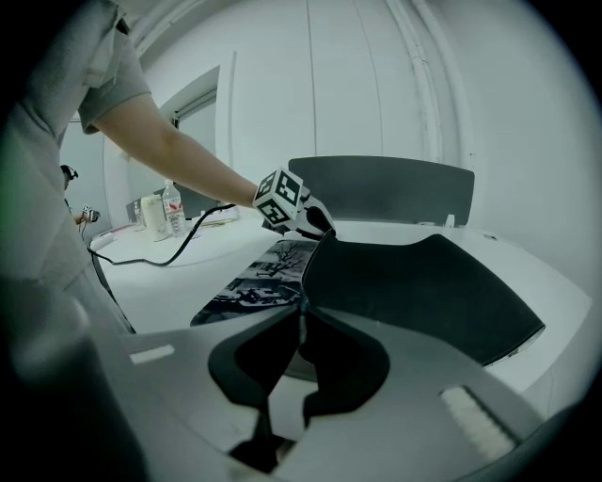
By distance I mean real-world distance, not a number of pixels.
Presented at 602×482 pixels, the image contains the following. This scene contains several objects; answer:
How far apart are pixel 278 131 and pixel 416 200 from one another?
0.699m

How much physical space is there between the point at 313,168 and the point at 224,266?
1.527ft

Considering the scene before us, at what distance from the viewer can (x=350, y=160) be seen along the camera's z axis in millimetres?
484

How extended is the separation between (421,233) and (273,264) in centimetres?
49.2

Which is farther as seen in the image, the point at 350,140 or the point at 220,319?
the point at 350,140

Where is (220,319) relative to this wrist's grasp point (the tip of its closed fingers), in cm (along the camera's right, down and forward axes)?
(-9.5, 4.9, 4.0)

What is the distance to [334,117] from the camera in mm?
532

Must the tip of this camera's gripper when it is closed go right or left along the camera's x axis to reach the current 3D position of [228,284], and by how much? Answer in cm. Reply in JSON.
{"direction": "left", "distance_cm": 11.8}

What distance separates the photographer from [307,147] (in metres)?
0.607

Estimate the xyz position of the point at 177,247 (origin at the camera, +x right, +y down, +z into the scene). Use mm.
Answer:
(-412, 33, 375)

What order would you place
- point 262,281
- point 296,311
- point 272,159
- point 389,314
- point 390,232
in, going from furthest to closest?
1. point 272,159
2. point 390,232
3. point 262,281
4. point 389,314
5. point 296,311

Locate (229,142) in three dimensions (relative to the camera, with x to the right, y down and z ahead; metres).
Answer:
(-0.415, -0.530, 0.656)

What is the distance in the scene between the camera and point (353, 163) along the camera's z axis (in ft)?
1.590

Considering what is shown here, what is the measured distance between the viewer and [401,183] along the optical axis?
46.2cm

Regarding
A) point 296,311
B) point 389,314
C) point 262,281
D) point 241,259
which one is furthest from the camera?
point 241,259

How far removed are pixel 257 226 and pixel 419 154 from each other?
2.642ft

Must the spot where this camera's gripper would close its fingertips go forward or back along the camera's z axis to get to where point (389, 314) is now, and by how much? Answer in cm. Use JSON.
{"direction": "forward", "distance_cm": 3.7}

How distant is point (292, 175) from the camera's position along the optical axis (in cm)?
26.4

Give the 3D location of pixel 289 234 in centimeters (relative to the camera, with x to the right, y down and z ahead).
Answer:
(-4.3, -0.7, 43.6)

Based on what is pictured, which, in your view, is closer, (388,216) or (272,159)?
(388,216)

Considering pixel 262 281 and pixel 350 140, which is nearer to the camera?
pixel 262 281

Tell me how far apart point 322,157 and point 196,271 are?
0.544m

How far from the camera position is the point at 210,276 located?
23.7 centimetres

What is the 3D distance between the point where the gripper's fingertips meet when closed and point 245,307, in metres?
0.099

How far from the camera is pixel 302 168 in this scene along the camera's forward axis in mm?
533

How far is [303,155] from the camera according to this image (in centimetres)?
62.5

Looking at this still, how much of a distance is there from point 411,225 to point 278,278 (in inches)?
22.40
